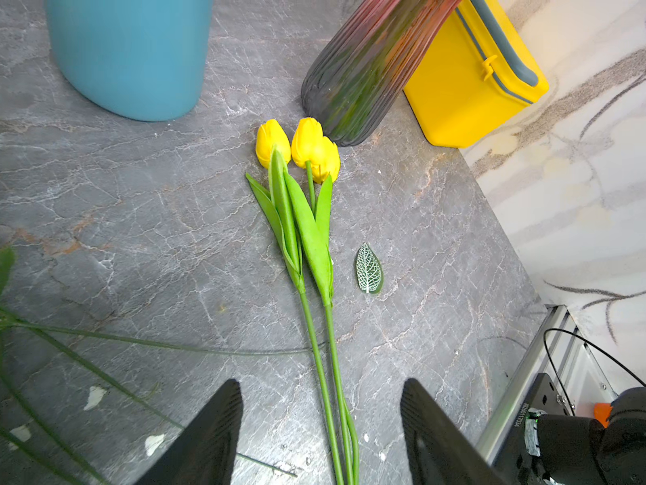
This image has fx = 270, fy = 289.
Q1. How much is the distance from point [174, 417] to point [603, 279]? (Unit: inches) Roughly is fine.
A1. About 27 in.

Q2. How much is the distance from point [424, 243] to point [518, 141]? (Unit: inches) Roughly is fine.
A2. About 14 in.

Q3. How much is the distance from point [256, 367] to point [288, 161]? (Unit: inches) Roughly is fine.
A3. About 7 in.

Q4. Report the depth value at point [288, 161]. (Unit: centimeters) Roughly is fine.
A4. About 26 cm.

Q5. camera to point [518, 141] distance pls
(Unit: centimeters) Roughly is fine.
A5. About 54 cm.

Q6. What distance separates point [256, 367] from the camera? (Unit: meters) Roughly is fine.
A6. About 0.20 m.

